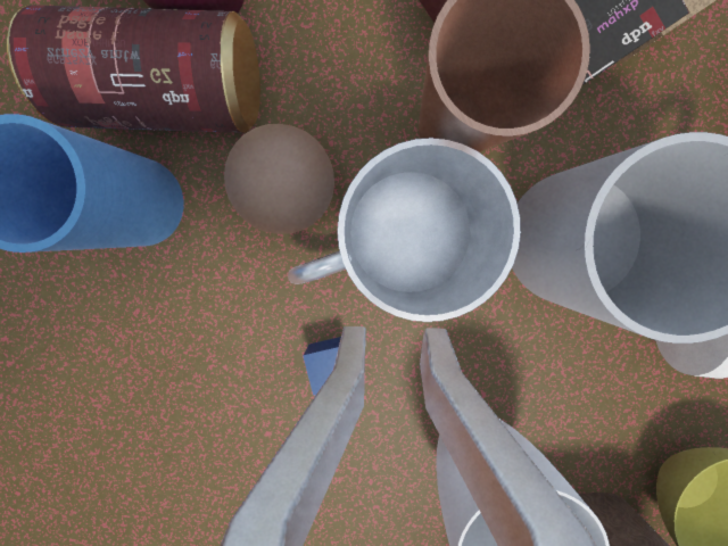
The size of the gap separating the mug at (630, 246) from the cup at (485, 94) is 3.6 cm.
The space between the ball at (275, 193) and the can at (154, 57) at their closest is 0.5 cm.
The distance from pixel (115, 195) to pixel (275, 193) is 8.1 cm.
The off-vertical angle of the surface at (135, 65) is 76°.
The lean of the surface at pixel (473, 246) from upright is 1°.
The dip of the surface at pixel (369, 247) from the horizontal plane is 0°.
